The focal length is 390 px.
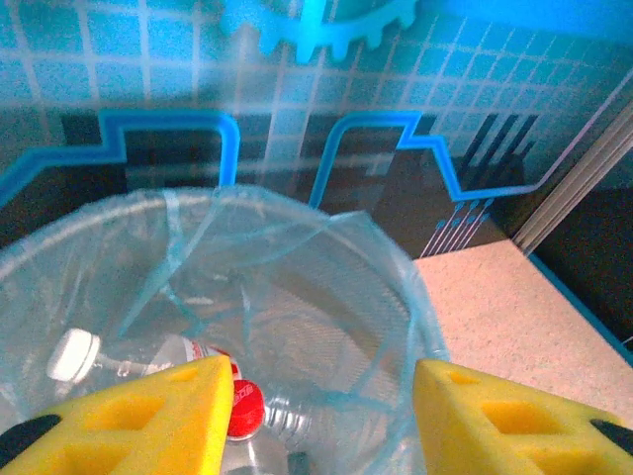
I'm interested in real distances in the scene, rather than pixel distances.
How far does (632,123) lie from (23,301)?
82.4 centimetres

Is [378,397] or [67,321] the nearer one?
[67,321]

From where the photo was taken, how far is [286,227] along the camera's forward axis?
0.28 m

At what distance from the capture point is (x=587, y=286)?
0.75 meters

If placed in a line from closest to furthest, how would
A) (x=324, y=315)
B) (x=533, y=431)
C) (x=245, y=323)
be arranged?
(x=533, y=431) < (x=324, y=315) < (x=245, y=323)

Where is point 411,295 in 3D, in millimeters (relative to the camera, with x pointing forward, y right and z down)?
(237, 59, 36)

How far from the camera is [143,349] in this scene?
0.28 m

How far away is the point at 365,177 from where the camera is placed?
19.42 inches

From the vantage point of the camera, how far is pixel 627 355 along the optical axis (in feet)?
2.25

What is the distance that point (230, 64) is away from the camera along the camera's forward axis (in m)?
0.32

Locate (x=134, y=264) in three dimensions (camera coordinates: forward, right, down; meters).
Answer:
(0.255, -0.121, 0.018)

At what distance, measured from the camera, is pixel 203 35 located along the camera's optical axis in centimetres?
29.3

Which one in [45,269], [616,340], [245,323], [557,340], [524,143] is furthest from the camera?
[616,340]

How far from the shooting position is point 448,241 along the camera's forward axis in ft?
2.36

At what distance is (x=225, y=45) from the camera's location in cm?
30.5

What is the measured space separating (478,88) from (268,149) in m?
0.27

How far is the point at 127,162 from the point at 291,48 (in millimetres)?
176

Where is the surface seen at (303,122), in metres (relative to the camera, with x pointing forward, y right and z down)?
(0.392, -0.013, -0.117)

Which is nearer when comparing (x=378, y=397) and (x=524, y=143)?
(x=378, y=397)

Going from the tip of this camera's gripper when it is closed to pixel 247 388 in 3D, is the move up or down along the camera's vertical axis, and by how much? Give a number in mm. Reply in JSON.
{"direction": "down", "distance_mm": 58}

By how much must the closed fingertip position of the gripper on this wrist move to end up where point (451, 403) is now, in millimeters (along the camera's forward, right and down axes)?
(-25, 23, -5)

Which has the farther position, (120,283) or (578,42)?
(578,42)

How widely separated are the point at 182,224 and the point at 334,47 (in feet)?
0.70

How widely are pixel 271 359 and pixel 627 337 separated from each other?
2.273ft

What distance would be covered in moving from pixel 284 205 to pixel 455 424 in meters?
0.22

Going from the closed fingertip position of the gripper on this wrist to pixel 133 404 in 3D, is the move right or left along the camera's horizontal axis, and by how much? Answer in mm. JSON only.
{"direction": "left", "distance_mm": 35}

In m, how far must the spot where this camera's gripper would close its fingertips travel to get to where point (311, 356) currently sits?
0.28
